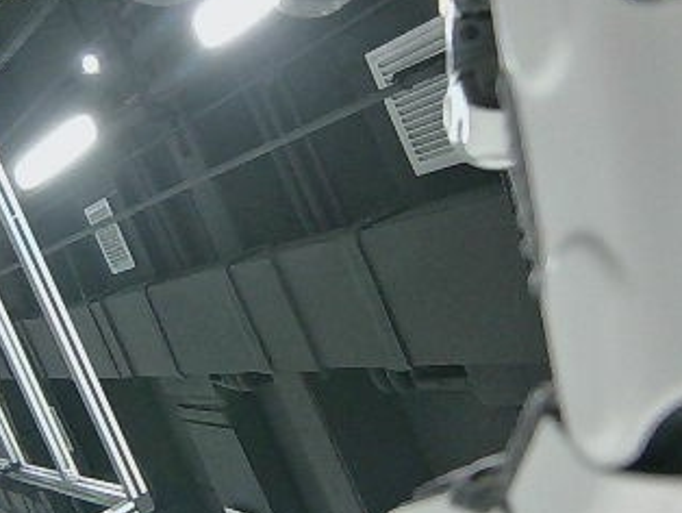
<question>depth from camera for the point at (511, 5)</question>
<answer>Estimated at 9.8 centimeters.</answer>
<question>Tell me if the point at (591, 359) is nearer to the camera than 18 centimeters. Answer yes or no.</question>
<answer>yes</answer>
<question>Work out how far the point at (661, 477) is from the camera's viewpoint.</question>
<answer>Estimated at 12.9 centimeters.</answer>
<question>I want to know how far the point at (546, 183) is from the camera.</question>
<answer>The depth is 10.2 centimeters.</answer>
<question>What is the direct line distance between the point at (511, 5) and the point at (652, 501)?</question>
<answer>Best guess: 5.7 centimeters.</answer>
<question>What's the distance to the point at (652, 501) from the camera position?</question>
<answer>Close to 11.6 centimeters.</answer>
